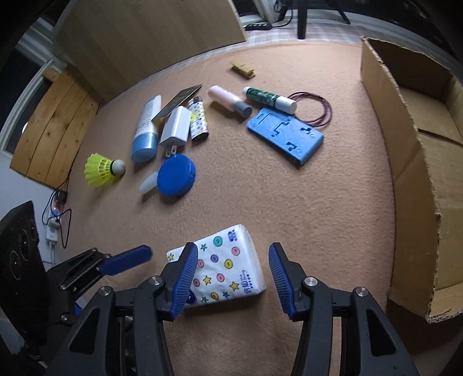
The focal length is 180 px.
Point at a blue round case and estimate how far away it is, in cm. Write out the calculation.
Position in the image: (176, 179)
Edge pixels: (173, 197), (180, 153)
Size in pixels = √((180 - 173)² + (197 - 153)²) = 45 px
Actual size ≈ 4.9 cm
Depth = focal length × actual size / size in pixels = 180 × 4.9 / 45 = 19.6 cm
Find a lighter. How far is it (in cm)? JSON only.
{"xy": [198, 121], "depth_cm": 20.1}
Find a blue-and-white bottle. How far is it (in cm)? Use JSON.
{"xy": [146, 130], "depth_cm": 21.9}
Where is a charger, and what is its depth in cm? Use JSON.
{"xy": [176, 129], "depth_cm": 19.0}
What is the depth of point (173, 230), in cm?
18.3
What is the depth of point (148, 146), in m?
0.21
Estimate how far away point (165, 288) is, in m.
0.07
